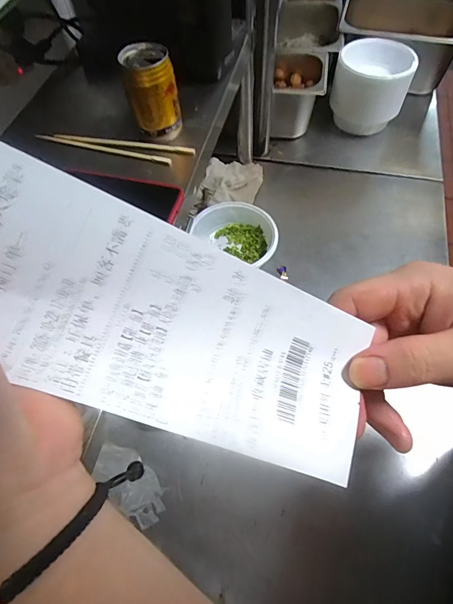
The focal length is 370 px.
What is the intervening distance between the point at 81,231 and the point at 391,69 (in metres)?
1.003

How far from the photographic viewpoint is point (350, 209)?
77.4 cm

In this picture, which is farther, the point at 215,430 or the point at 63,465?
the point at 215,430

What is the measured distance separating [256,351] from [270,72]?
778mm

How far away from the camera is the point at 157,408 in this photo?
140mm

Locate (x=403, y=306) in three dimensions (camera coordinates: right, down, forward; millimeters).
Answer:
(88, 2, 184)

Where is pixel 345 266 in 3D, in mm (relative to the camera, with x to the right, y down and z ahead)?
(227, -67, 707)

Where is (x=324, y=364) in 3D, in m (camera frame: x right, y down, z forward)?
(0.047, 0.030, 0.178)

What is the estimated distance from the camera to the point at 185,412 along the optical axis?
14.4cm

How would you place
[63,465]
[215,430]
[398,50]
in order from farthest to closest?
[398,50], [215,430], [63,465]

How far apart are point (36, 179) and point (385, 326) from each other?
17.1 centimetres

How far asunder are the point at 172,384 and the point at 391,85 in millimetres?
898

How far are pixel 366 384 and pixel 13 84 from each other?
2.394ft

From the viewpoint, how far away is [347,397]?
17.6 centimetres

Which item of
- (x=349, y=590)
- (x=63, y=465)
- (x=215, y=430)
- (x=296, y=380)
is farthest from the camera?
(x=349, y=590)

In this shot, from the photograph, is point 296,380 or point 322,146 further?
point 322,146

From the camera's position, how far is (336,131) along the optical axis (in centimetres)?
93.2

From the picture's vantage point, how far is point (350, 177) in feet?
2.742

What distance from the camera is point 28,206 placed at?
129 mm

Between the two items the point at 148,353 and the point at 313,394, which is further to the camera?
the point at 313,394

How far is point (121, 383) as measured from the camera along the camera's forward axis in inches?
5.46

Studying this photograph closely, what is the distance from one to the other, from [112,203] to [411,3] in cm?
131.4

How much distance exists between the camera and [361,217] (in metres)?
0.763
